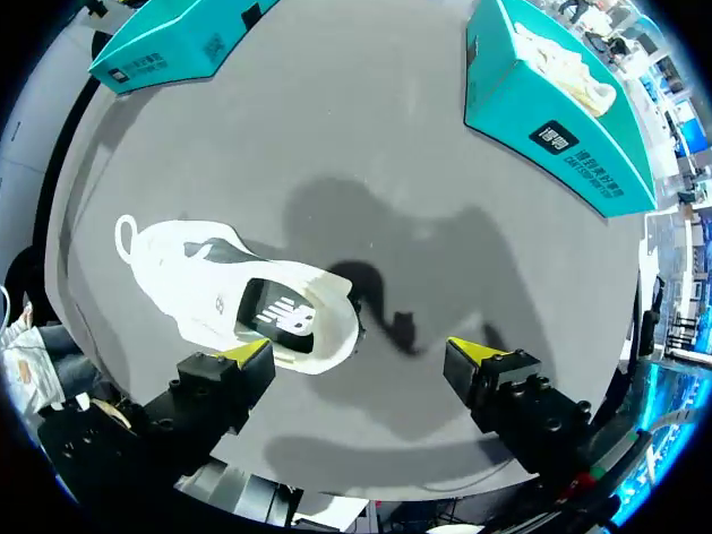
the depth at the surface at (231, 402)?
Approximately 6.9 cm.
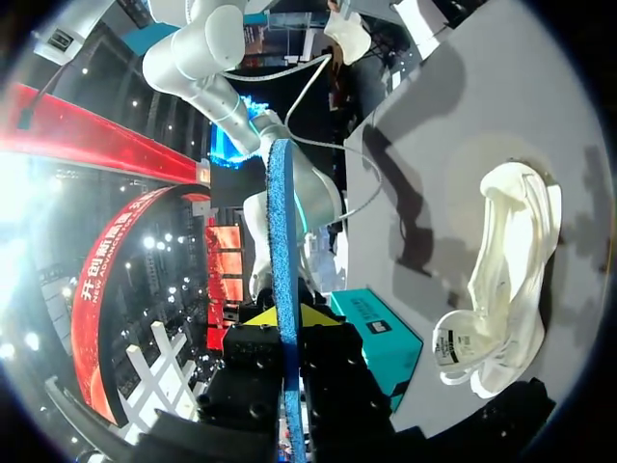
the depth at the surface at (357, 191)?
Approximately 79.5 cm.
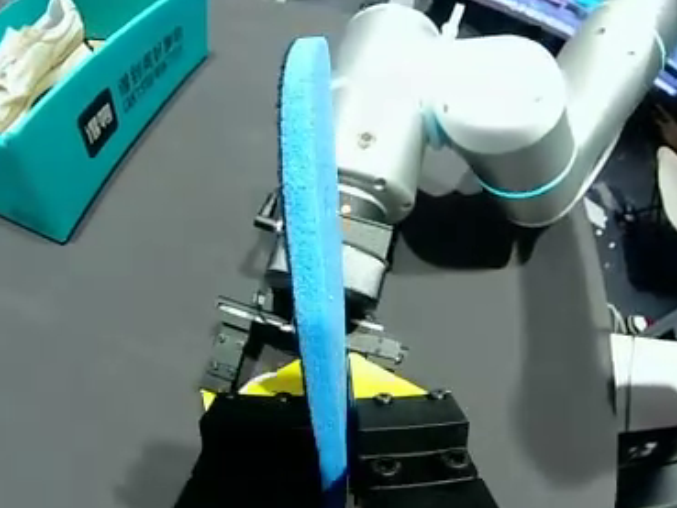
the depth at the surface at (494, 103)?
Approximately 23.5 cm.
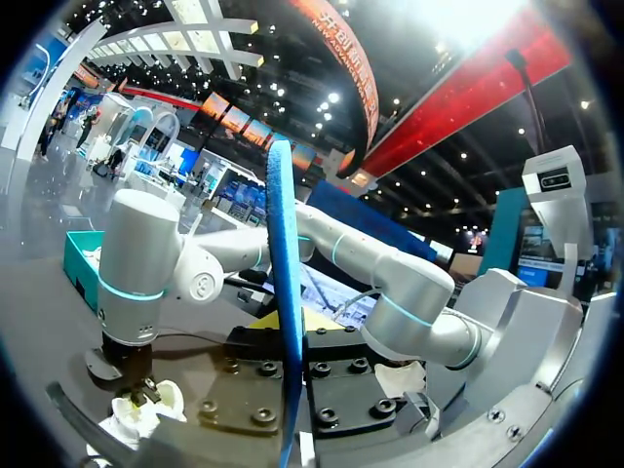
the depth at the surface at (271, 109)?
Approximately 634.6 cm.
